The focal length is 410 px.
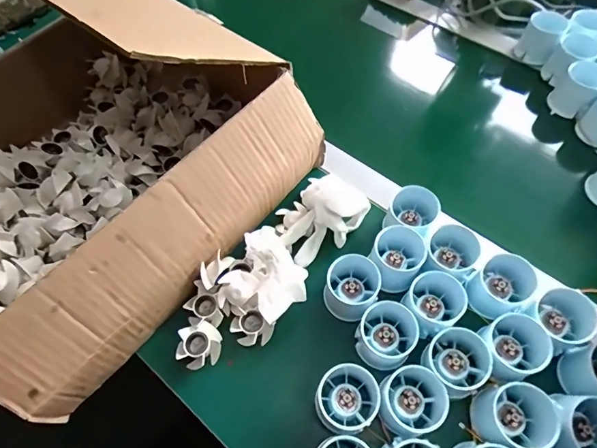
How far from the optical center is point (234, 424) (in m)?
0.398

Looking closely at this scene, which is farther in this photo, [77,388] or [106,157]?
[106,157]

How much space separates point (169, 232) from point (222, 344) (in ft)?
0.412

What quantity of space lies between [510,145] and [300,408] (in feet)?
2.772

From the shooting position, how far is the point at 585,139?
1.765 feet

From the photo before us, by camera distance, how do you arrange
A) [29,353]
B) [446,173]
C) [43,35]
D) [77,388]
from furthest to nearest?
[446,173], [43,35], [77,388], [29,353]

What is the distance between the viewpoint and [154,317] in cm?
40.1

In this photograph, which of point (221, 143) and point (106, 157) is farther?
point (106, 157)

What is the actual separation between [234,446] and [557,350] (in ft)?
1.063

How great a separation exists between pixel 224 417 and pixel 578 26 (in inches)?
27.24

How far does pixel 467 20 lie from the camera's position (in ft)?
2.202

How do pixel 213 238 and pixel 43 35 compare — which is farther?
pixel 43 35

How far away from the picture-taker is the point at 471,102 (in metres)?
0.960

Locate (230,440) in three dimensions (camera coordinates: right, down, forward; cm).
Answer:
(-6.6, 21.0, 39.5)

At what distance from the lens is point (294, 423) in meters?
0.405

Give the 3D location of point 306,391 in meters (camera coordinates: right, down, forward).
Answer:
(0.008, 0.169, 0.411)

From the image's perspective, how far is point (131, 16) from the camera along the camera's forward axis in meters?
0.550

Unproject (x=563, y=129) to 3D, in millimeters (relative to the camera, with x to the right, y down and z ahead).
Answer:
(374, -135, 576)

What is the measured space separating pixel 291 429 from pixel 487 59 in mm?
725

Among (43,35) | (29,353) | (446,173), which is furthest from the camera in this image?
(446,173)

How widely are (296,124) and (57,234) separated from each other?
28.1 centimetres

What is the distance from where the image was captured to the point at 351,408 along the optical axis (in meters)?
0.364

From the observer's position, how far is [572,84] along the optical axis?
1.764 ft
